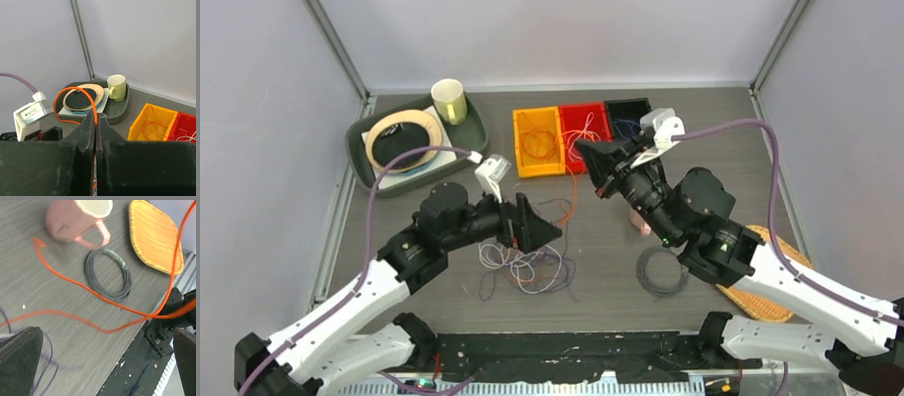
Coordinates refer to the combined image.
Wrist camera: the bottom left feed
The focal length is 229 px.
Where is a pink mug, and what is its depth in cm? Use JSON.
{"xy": [77, 206], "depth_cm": 33.4}
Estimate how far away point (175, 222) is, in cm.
73.0
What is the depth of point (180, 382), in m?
0.534
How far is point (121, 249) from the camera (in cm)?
53.8
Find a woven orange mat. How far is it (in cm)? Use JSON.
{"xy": [155, 235], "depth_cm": 63.1}
